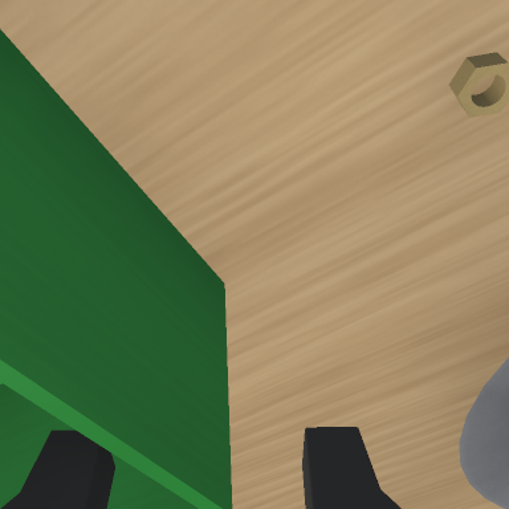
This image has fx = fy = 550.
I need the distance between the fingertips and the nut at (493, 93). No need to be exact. 11 centimetres
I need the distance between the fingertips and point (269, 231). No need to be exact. 7 centimetres
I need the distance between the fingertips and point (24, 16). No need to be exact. 10 centimetres
